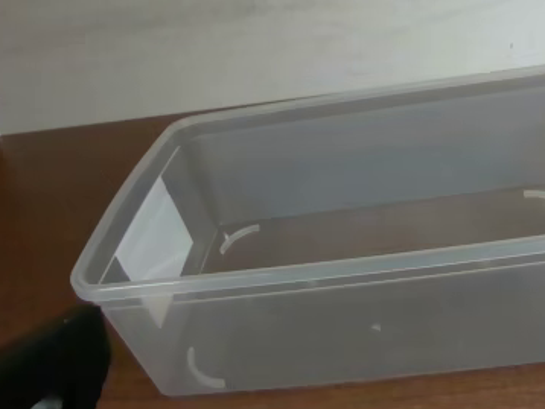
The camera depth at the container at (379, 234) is thirty-eight centimetres.
